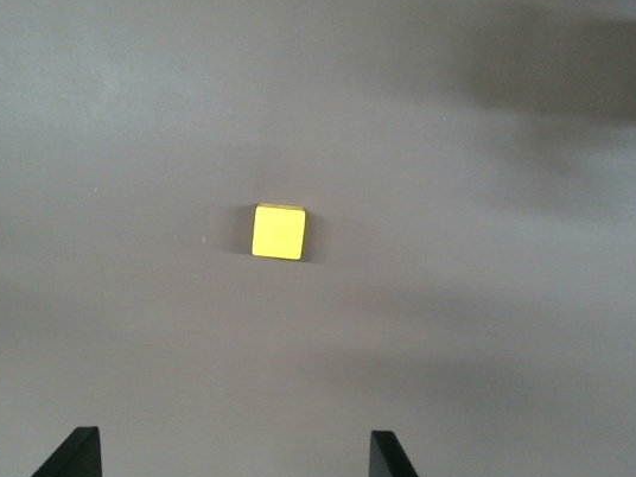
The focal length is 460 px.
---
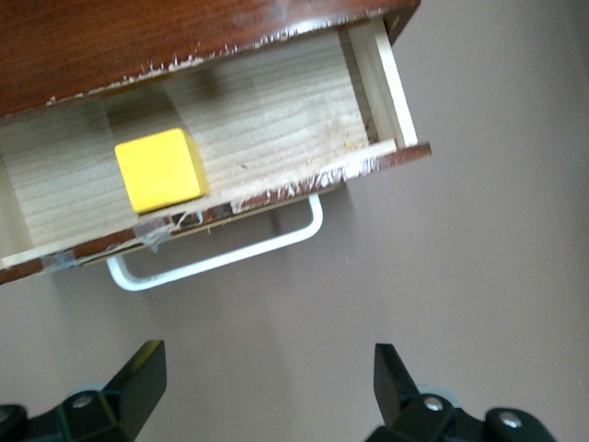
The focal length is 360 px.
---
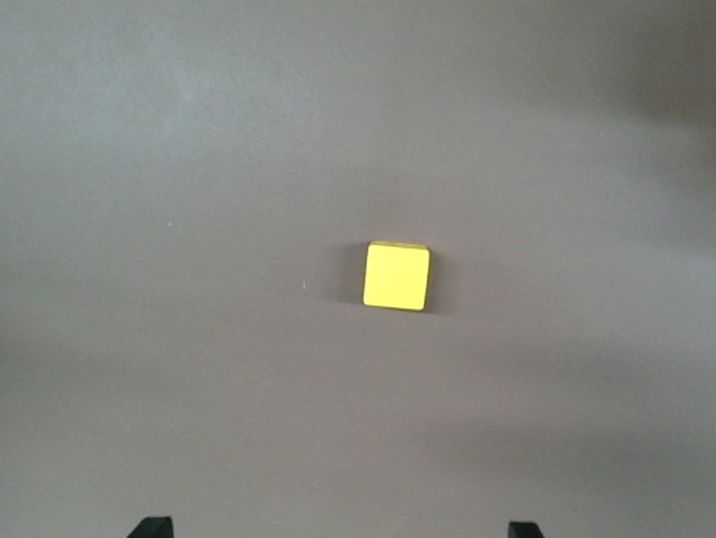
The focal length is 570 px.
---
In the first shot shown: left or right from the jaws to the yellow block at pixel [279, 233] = right
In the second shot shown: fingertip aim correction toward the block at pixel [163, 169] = left: 3.3 in, up: 3.4 in
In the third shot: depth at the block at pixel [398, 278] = 18.1 in
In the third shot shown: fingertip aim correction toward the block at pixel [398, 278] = right: 1.0 in, up: 2.6 in
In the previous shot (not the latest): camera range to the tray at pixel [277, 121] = 12.2 in
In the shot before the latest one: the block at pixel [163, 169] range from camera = 10.0 in
